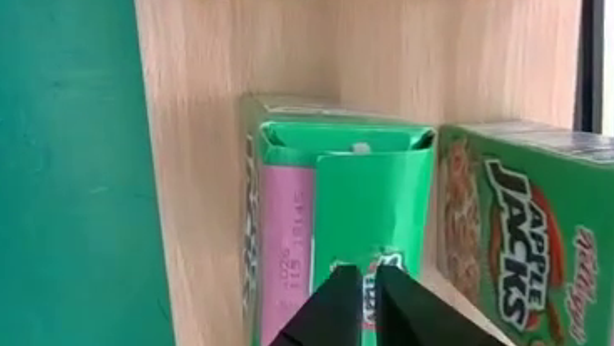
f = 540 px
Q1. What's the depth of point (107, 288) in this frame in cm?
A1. 28.4 centimeters.

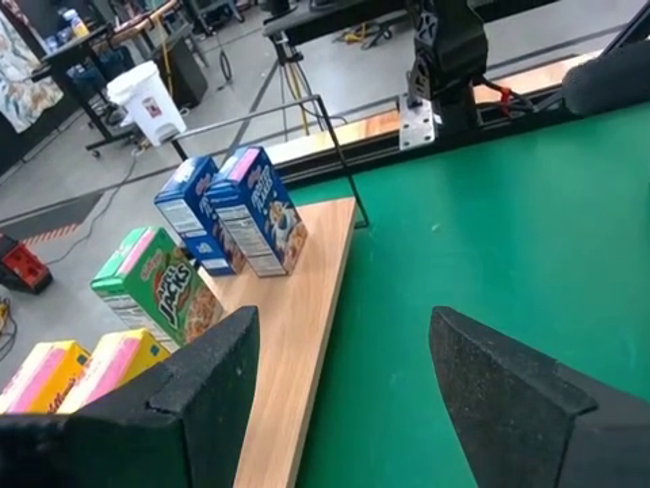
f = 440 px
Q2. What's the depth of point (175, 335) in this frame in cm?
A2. 40.0 centimeters.

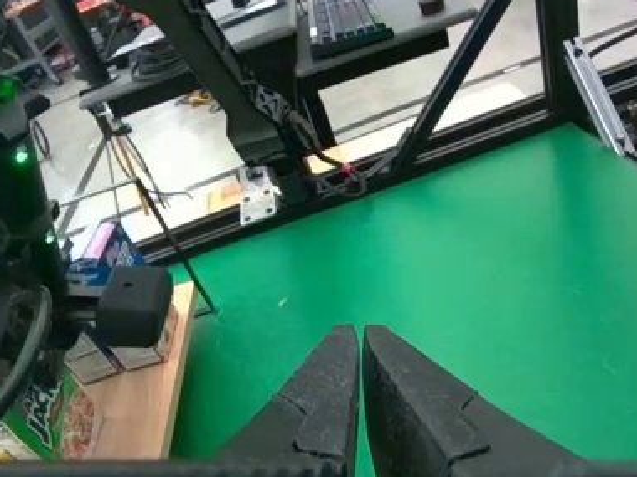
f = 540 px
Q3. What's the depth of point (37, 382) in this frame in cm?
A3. 38.5 centimeters.

